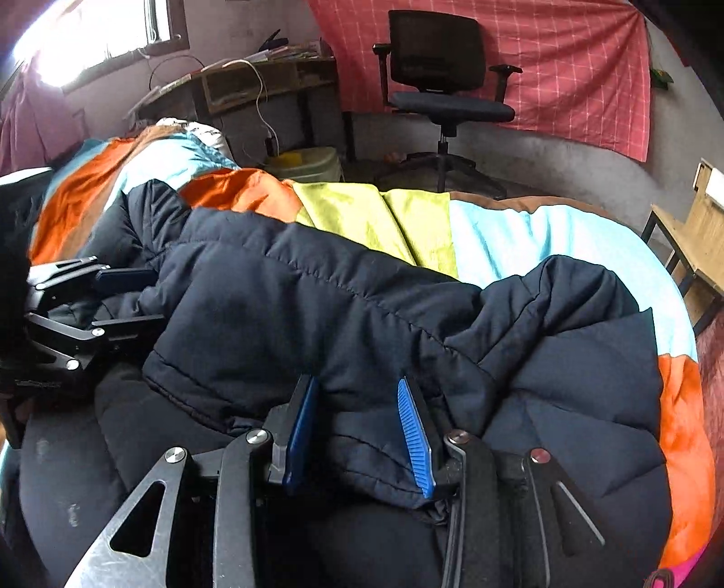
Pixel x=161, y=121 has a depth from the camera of 49.7 cm.
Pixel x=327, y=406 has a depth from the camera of 12.2 cm.
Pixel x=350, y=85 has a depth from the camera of 110.7 cm.
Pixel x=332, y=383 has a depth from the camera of 12.4 cm.
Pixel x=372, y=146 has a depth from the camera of 147.8 cm.
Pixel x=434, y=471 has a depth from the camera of 6.6 cm.
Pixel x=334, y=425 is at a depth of 11.3 cm.
